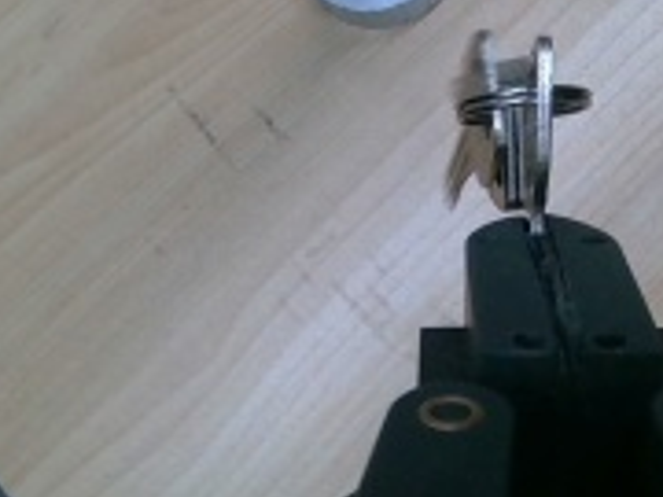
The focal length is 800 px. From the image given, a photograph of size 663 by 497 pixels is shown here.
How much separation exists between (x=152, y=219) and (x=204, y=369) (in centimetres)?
6.0

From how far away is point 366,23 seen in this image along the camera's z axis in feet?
0.960

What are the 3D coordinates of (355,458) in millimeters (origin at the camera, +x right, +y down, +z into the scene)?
(9, 74, 285)

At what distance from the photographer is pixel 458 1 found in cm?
28.8

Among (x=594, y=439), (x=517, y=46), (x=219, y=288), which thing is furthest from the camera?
(x=219, y=288)

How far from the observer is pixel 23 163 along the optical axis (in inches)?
13.00

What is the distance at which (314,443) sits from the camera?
0.290 m

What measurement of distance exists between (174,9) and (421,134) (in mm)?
109

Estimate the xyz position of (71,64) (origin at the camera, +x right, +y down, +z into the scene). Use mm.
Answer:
(-99, -72, 328)

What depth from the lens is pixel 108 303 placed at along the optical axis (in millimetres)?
315

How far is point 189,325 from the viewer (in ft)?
1.004

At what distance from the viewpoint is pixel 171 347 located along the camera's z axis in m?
0.307

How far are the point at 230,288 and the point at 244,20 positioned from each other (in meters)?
0.102

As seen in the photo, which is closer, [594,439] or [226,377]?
[594,439]

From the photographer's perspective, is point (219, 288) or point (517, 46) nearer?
point (517, 46)

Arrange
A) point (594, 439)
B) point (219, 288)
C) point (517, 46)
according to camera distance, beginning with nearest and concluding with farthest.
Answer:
point (594, 439) < point (517, 46) < point (219, 288)

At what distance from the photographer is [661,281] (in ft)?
0.855

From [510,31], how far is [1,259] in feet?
0.695

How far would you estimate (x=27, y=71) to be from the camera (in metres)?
0.333

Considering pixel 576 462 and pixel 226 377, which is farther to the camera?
pixel 226 377

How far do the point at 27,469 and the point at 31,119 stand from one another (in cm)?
13.3

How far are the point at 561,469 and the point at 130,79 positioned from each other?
276 millimetres

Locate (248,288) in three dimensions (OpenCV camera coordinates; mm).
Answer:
(-29, 15, 301)
